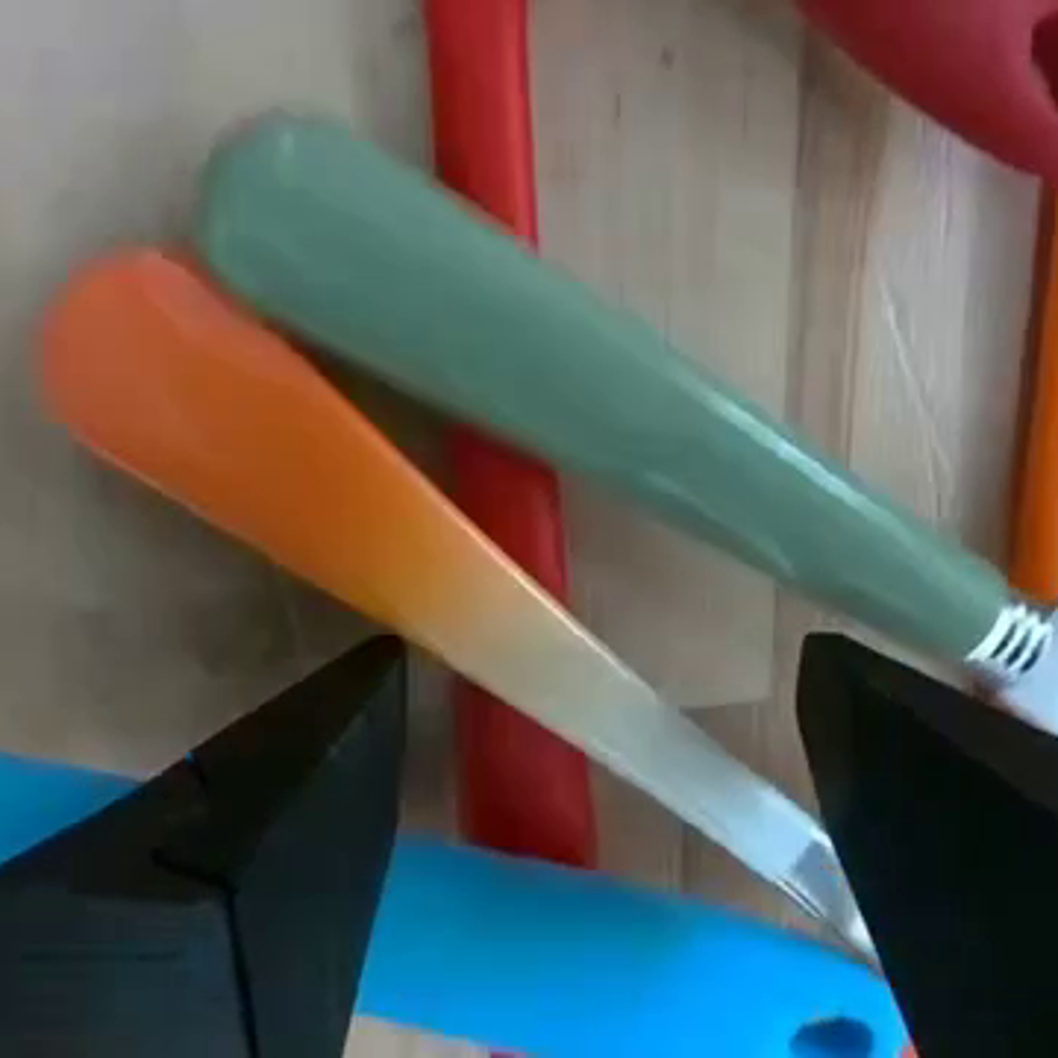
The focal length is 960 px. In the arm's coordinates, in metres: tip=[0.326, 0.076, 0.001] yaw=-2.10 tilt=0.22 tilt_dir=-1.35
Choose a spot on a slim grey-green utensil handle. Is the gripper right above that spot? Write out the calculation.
Slim grey-green utensil handle: at (345, 248)
Going straight down, the gripper lands at: (625, 685)
Gap right in the picture ≈ -0.030 m
Gap up in the picture ≈ 0.047 m
Picture right, in the arm's axes = (cos(yaw), sin(yaw)) = (cos(-2.10), sin(-2.10)) = (-0.505, -0.863)
Picture up, in the arm's axes = (-sin(yaw), cos(yaw)) = (0.863, -0.505)
Move = gap right × picture right + gap up × picture up = -0.030 × (-0.505, -0.863) + 0.047 × (0.863, -0.505) = (0.056, 0.002) m
Goal = tip + move = (0.326, 0.076) + (0.056, 0.002) = (0.382, 0.078) m
Length of the move = √(0.056² + 0.002²) = 0.056 m
Lined up (within 0.02 m)? 0.056 ≥ 0.02, so no
